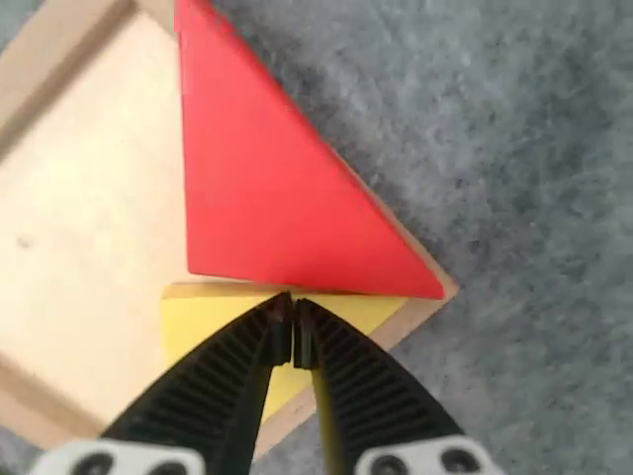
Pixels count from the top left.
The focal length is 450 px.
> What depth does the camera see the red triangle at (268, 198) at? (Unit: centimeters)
11.1 centimeters
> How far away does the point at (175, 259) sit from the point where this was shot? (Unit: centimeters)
12.4 centimeters
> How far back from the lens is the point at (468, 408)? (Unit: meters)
0.152 meters
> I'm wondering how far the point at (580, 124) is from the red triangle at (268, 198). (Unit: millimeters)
89 millimeters
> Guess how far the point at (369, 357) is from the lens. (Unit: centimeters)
10.0 centimeters
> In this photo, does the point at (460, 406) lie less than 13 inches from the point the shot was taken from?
yep
